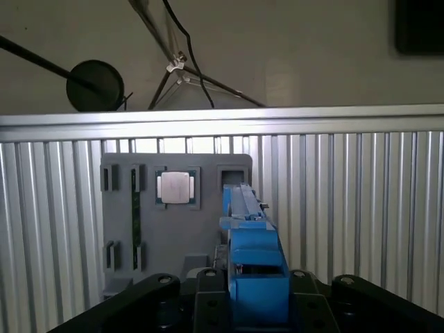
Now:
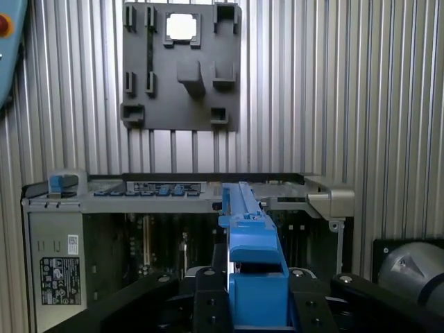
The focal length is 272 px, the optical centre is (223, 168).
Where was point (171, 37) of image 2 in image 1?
[163, 201]
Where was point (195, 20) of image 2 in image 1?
[193, 178]
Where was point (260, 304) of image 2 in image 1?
moved
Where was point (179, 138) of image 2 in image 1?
hidden
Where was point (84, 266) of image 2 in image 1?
out of view
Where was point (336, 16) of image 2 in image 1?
[371, 161]
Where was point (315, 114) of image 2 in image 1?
hidden
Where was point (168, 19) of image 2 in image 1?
[158, 178]
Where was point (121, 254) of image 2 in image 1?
out of view
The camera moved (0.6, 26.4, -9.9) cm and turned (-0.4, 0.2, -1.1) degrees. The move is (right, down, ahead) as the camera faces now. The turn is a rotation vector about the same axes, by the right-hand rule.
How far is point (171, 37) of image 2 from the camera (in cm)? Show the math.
Same point in image 1: (163, 201)
Lens distortion: small
Corrected for the turn = (163, 201) rotated by (0.4, -0.2, 1.1) degrees = (161, 198)
Shift in y = 198 - 37 = 161 px
Pixels from centre = 198 - 168 = 30 px
Depth = (focal length * move down - pixels from centre * move ahead) / shift = (272 * 26.4 - 30 * (-9.9)) / 161 = (7180.8 - (-297)) / 161 = 7477.8 / 161 = 46.4 cm
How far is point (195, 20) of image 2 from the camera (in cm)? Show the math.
Same point in image 1: (193, 178)
Lens distortion: small
Corrected for the turn = (193, 178) rotated by (0.4, -0.2, 1.1) degrees = (192, 176)
Shift in y = 176 - 20 = 156 px
Pixels from centre = 176 - 168 = 8 px
Depth = (focal length * move down - pixels from centre * move ahead) / shift = (272 * 26.4 - 8 * (-9.9)) / 156 = (7180.8 - (-79.2)) / 156 = 7260 / 156 = 46.5 cm
